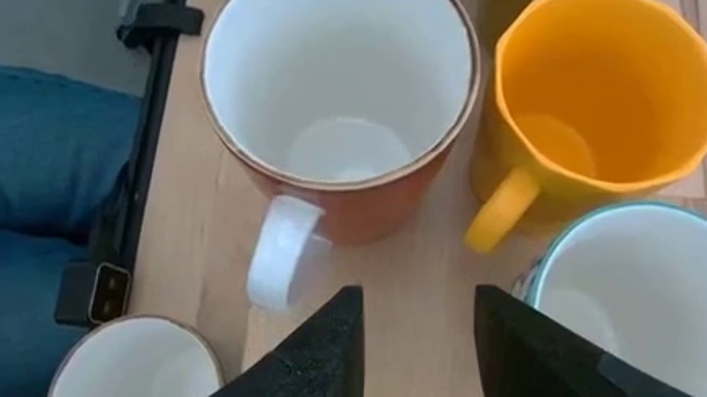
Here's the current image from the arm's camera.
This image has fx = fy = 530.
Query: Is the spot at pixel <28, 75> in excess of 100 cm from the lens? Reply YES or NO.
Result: NO
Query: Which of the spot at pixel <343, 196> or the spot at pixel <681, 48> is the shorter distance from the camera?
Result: spot at pixel <343, 196>
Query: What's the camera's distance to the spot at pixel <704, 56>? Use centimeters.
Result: 20.0
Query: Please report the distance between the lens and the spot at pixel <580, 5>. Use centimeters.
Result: 21.4
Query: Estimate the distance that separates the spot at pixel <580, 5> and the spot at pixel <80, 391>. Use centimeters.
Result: 31.1
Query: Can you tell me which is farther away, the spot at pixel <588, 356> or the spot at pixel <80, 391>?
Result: spot at pixel <80, 391>
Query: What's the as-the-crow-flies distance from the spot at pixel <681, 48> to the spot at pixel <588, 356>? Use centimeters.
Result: 18.7
